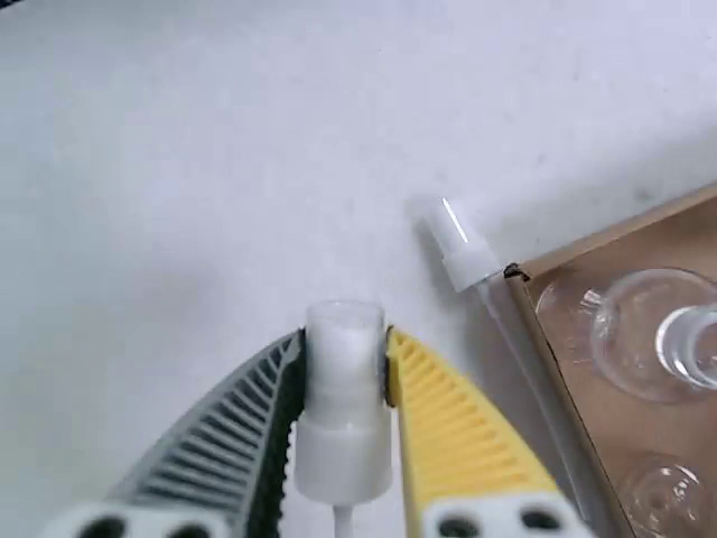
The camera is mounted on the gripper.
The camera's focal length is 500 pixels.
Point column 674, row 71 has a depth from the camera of 23.5 cm.
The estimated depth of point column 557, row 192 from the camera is 24.2 cm.
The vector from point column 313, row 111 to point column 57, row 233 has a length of 16.0 cm.
